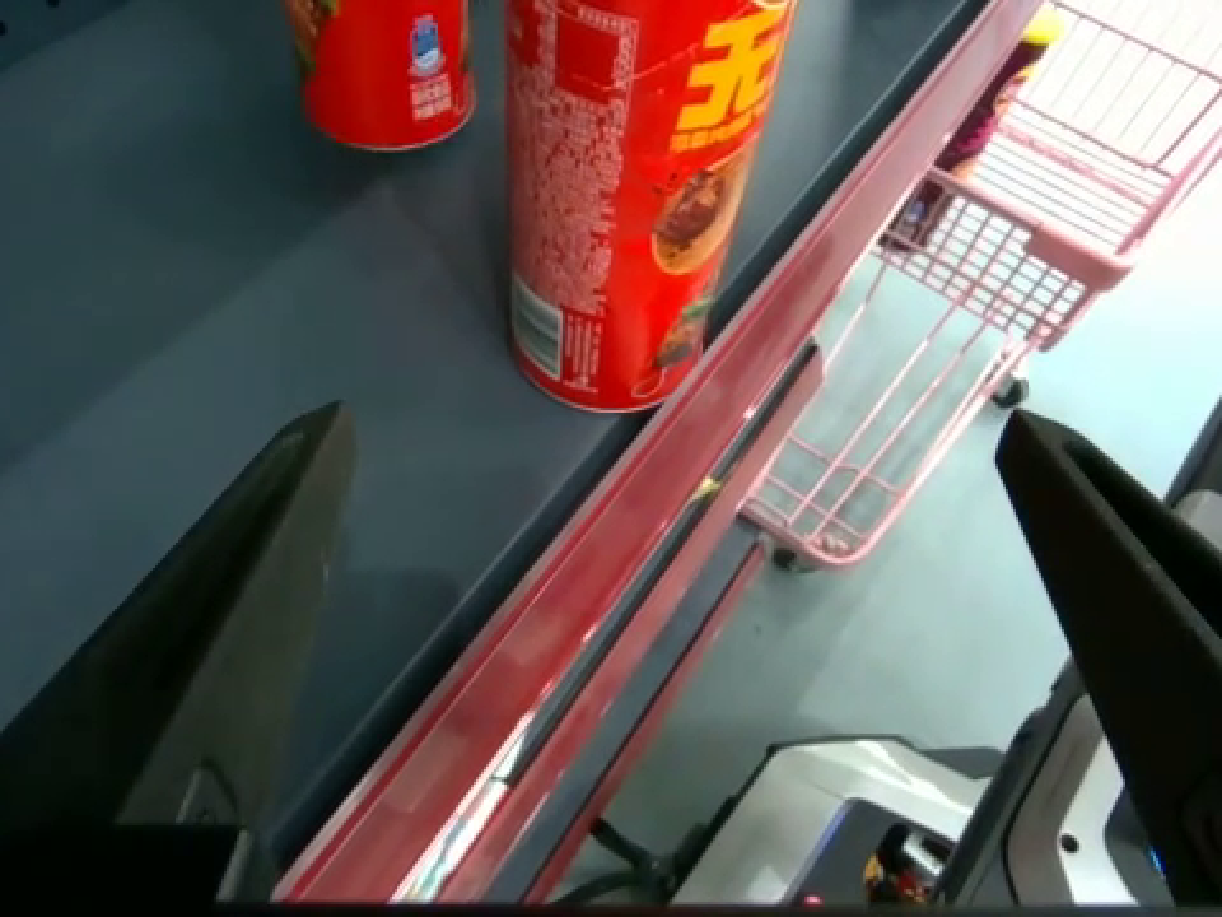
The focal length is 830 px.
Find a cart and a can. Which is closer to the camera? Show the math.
Cart: at (1014, 258), depth ≈ 72.5 cm
Can: at (640, 75), depth ≈ 17.7 cm
Compare the depths: 17.7 < 72.5
Closer: can
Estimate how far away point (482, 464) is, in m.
0.254
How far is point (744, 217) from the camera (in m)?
0.310
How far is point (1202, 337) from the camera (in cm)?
154.6
